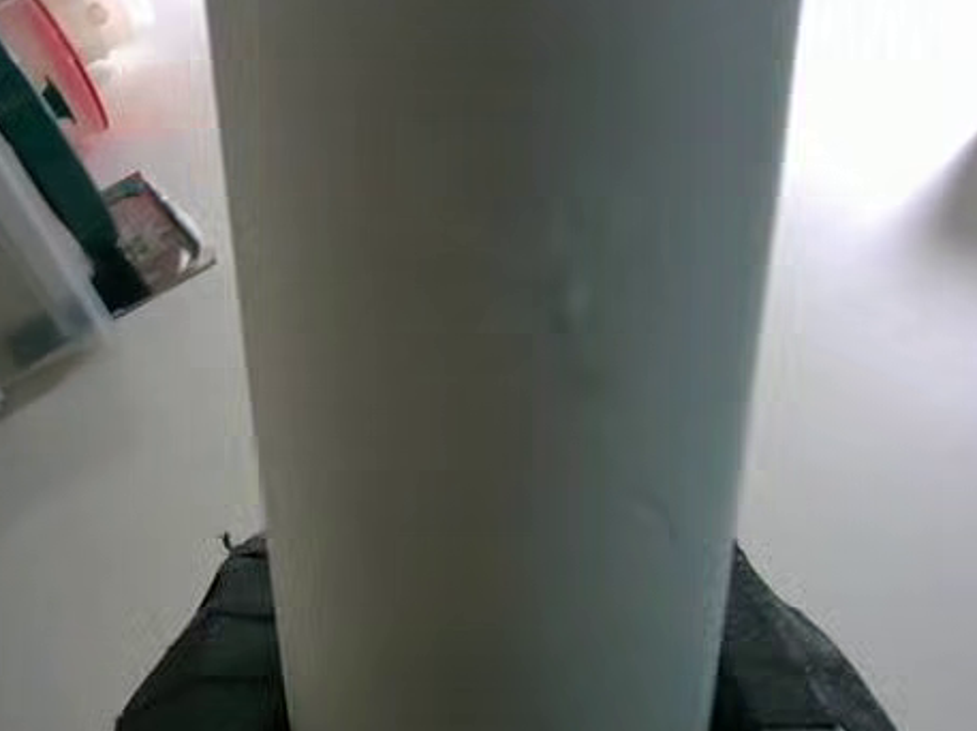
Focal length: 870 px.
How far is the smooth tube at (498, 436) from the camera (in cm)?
5.7
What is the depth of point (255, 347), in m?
0.058
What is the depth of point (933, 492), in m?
0.618
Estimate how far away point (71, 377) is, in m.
0.925
